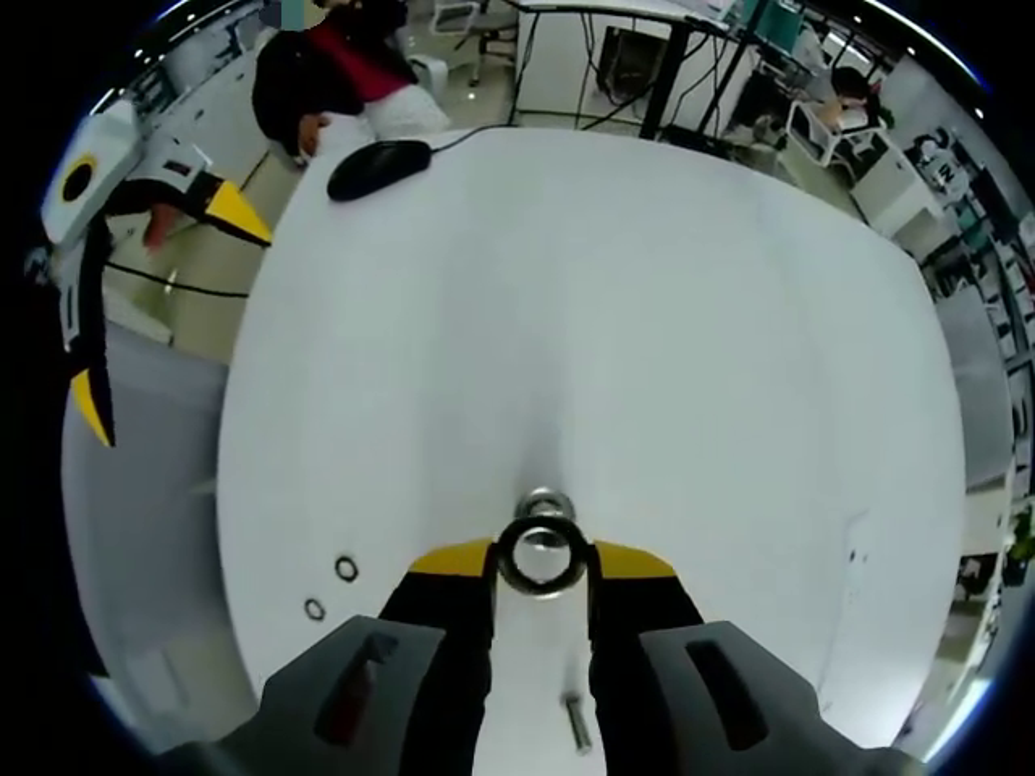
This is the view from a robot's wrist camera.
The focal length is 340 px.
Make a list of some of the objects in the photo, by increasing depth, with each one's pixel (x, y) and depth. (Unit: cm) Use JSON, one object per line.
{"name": "small black ring", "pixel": [346, 569], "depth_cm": 18.8}
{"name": "black computer mouse", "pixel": [377, 165], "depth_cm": 25.0}

